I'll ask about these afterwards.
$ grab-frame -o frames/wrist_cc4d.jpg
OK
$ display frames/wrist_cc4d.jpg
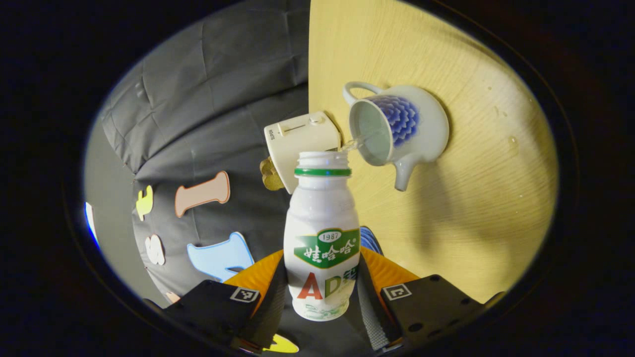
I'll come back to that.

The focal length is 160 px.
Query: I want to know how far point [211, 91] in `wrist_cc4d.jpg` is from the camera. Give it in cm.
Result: About 44.3 cm
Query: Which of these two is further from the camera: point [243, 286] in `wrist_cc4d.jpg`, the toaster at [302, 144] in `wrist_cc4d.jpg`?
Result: The toaster at [302, 144] in `wrist_cc4d.jpg`
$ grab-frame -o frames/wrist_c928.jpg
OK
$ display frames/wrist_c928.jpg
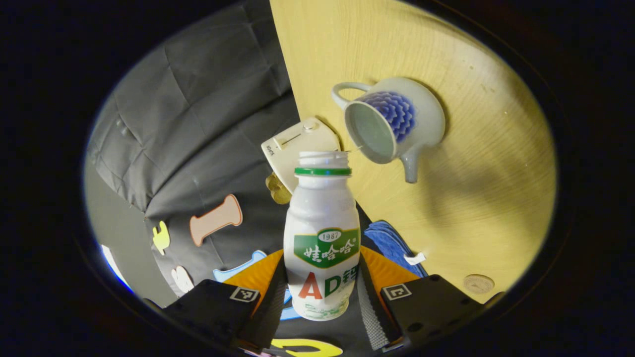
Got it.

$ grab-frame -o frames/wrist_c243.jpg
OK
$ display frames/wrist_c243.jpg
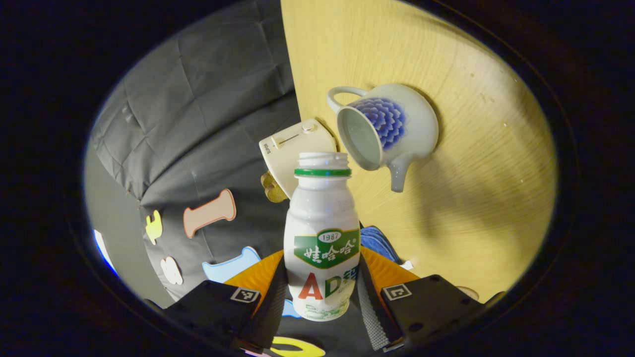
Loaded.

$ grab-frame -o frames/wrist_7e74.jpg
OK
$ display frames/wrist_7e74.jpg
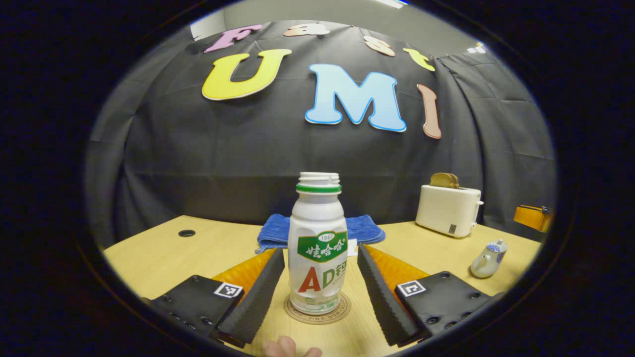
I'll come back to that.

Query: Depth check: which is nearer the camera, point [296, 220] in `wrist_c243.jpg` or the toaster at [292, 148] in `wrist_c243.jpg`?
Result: Point [296, 220] in `wrist_c243.jpg`
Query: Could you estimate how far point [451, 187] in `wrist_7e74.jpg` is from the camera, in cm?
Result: About 36.4 cm
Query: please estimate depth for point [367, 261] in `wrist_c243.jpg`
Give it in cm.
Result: About 10.7 cm
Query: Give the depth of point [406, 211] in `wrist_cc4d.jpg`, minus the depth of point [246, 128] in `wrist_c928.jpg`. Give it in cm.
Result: -40.6 cm
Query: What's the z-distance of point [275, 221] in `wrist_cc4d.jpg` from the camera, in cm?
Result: About 52.1 cm
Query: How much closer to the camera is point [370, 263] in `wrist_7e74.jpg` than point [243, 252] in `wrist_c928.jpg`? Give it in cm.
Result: 41.0 cm
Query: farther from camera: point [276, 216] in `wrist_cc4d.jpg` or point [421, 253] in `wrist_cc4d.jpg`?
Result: Point [276, 216] in `wrist_cc4d.jpg`
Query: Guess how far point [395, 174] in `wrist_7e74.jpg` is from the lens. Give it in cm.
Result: About 53.0 cm
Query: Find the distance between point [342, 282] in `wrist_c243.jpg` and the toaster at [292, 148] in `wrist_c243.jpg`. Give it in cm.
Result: About 30.5 cm
